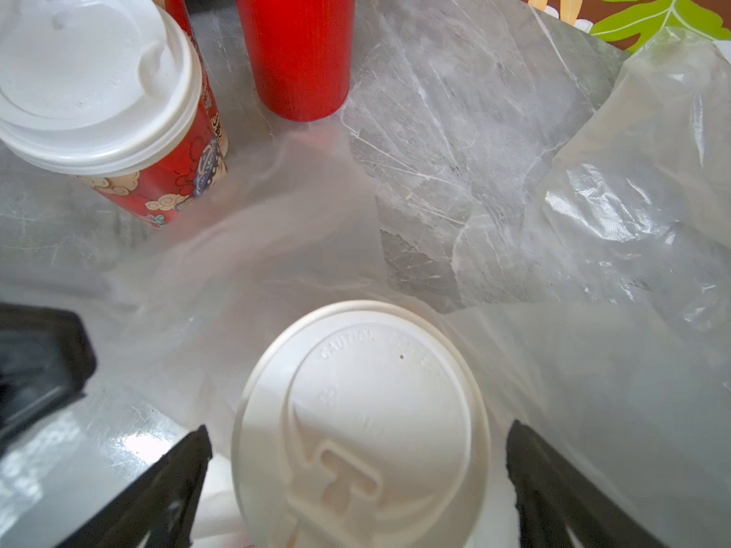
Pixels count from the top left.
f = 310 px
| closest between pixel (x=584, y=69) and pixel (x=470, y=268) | pixel (x=470, y=268) |
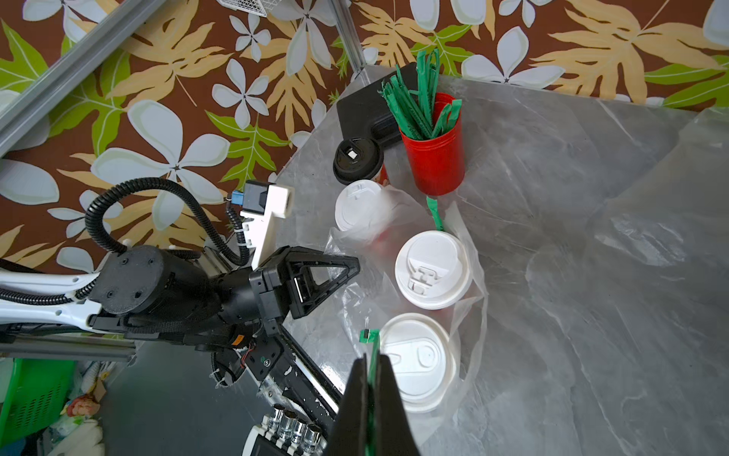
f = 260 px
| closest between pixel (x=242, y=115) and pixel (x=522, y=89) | pixel (x=522, y=89) |
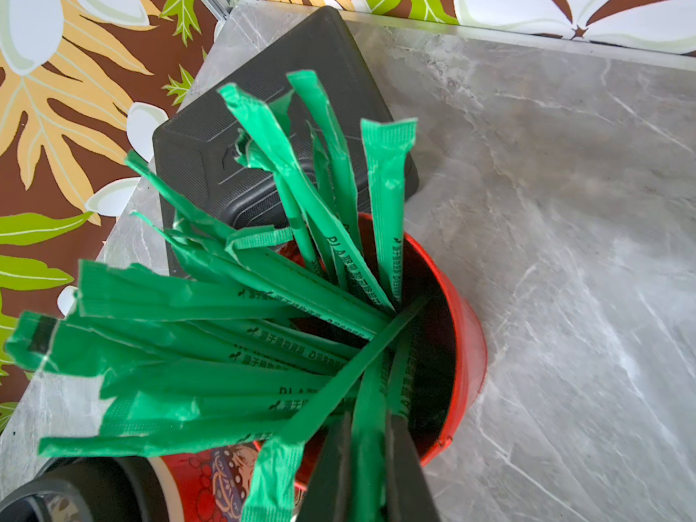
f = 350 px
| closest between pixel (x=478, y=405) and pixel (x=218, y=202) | pixel (x=478, y=405) |
